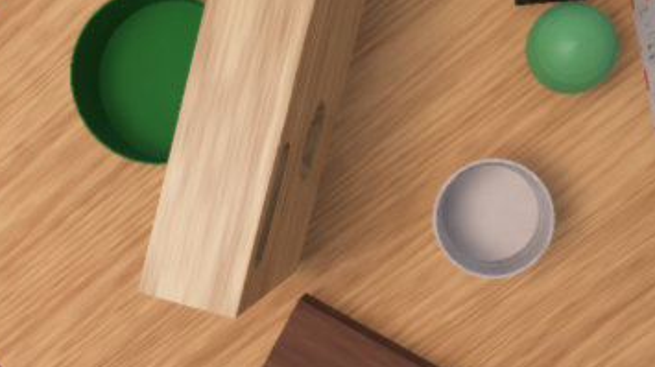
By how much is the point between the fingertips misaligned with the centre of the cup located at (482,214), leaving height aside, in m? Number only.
0.03
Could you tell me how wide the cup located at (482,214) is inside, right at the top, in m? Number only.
0.07
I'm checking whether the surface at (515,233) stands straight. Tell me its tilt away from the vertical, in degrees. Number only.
90
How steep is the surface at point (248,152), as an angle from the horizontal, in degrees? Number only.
0
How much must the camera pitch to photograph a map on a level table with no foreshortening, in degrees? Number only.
8
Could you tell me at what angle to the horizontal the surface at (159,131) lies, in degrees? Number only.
0
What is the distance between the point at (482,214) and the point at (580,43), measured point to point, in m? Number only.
0.13
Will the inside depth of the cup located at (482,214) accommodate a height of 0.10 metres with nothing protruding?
No.
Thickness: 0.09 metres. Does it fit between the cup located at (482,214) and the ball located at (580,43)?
No.
